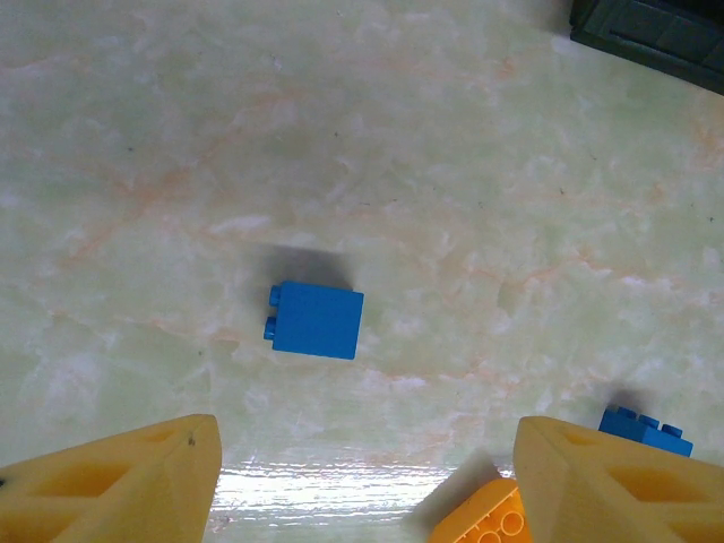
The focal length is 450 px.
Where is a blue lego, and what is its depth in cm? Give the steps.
Pixel: (318, 319)
Endpoints: (277, 314), (358, 326)
Span in pixels = sqrt((358 - 277)^2 + (326 - 314)^2) = 82 px
Actual span ≈ 3.8 cm
Distance from the camera = focal length * actual span / span in pixels = 450 * 3.8 / 82 = 20.9 cm
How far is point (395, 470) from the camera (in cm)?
24.3
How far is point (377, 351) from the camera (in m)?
0.242
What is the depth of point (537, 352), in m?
0.259
